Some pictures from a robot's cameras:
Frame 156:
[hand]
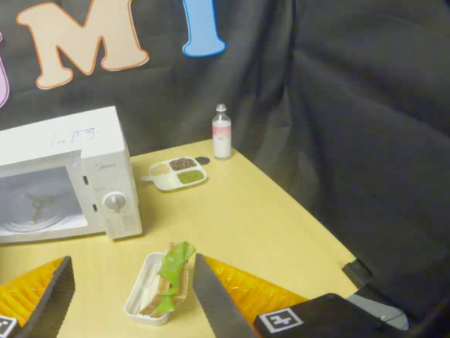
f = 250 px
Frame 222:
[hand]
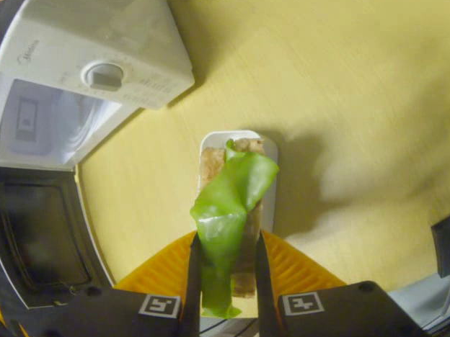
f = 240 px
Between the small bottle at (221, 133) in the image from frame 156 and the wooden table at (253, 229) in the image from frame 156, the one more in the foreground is the wooden table.
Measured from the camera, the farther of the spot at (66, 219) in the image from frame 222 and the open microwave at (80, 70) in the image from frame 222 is the spot at (66, 219) in the image from frame 222.
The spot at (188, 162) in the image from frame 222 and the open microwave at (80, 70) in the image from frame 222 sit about 18.8 cm from each other.
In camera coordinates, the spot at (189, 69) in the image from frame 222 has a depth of 27.2 cm.
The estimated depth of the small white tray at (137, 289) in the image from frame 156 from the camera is 36.3 cm.
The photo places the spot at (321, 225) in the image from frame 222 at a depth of 21.9 cm.
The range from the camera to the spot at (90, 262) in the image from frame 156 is 42.3 cm.
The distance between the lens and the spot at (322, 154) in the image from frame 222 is 21.7 cm.
